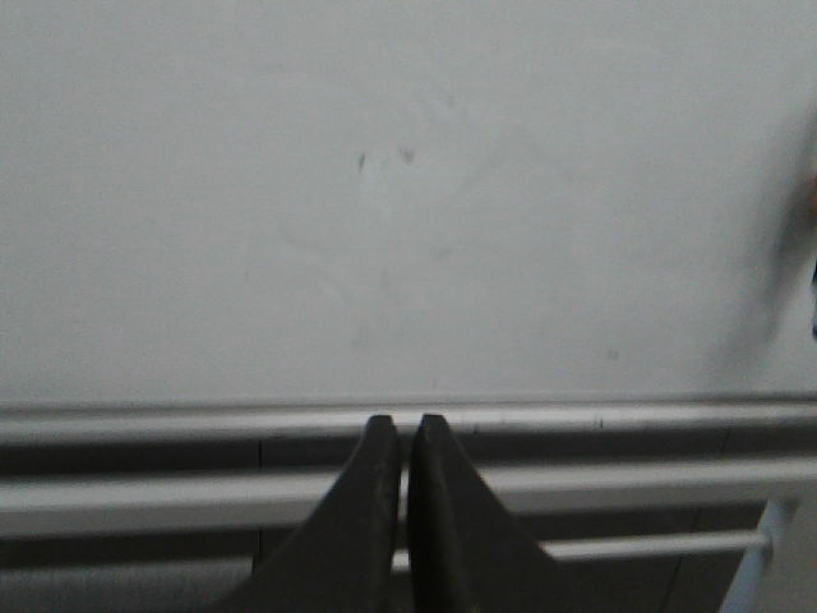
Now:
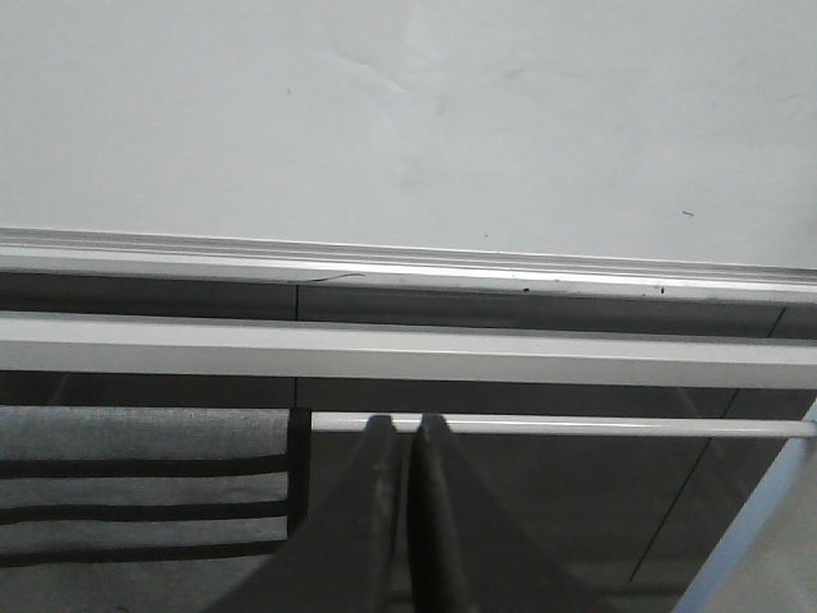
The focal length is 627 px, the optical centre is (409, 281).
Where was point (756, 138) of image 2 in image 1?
[663, 287]
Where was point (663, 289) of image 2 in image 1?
[601, 421]
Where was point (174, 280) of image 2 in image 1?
[141, 444]
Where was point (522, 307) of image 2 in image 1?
[475, 444]
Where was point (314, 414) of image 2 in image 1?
hidden
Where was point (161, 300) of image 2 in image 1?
[128, 463]
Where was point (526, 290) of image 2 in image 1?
[475, 432]
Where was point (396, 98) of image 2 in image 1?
[344, 273]
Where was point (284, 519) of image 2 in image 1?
out of view
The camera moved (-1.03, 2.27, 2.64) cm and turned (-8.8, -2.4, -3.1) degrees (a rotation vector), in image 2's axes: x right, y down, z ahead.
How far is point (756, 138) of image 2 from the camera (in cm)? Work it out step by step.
Match in image 1: (663, 287)
Lens distortion: small
Without the rotation = (663, 287) rotated by (8.8, 2.4, 3.1) degrees = (698, 204)
Parallax in y = 204 - 138 = 66 px
Pixels from centre = 204 - 281 = -77 px
Depth = (focal length * move down - pixels from centre * move ahead) / parallax = (627 * 2.27 - (-77) * 2.64) / 66 = (1423.29 - (-203.28)) / 66 = 1626.57 / 66 = 24.6 cm
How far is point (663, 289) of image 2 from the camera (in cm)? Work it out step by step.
Match in image 1: (601, 421)
Lens distortion: small
Without the rotation = (601, 421) rotated by (8.8, 2.4, 3.1) degrees = (620, 334)
Parallax in y = 334 - 289 = 45 px
Pixels from centre = 334 - 281 = 53 px
Depth = (focal length * move down - pixels from centre * move ahead) / parallax = (627 * 2.27 - 53 * 2.64) / 45 = (1423.29 - 139.92) / 45 = 1283.37 / 45 = 28.5 cm
